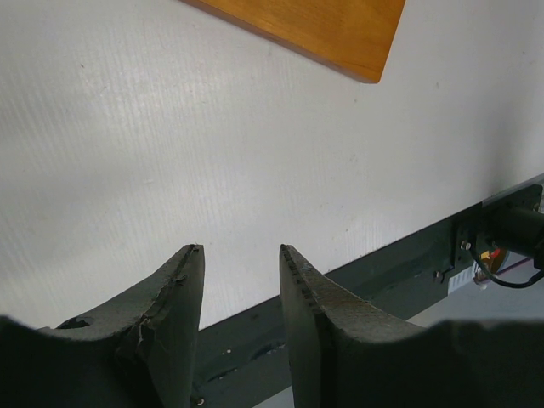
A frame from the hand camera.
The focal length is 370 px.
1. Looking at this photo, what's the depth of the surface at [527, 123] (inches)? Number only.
20.6
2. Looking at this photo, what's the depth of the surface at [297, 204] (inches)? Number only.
14.0
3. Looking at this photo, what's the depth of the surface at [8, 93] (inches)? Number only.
8.4
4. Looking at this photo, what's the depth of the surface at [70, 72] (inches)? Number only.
9.0
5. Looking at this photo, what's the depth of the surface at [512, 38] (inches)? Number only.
17.8
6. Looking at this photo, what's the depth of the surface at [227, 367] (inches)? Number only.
14.5
